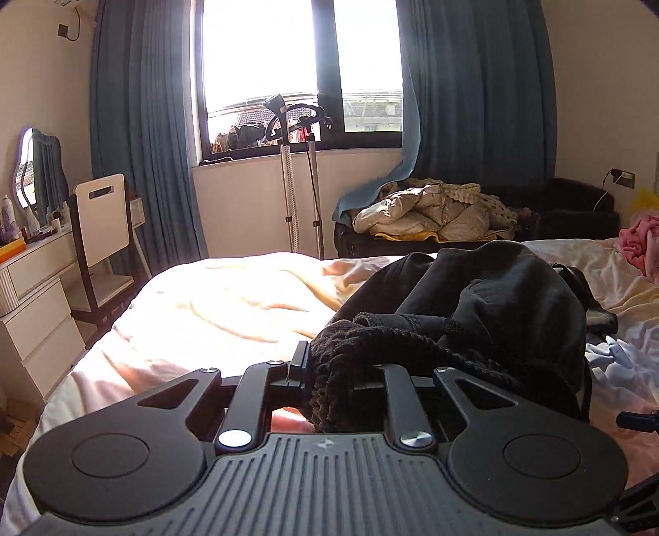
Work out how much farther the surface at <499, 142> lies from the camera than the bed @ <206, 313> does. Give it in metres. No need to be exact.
1.1
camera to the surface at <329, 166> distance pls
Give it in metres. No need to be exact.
1.7
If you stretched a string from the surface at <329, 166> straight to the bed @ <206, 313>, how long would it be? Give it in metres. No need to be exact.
1.4
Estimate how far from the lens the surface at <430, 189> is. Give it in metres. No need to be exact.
1.3
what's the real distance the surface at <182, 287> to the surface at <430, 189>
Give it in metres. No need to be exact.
1.1
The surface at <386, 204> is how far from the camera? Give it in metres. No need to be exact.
1.3
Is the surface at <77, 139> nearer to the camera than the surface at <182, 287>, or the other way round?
surface at <182, 287>
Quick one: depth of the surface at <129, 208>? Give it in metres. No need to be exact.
1.2
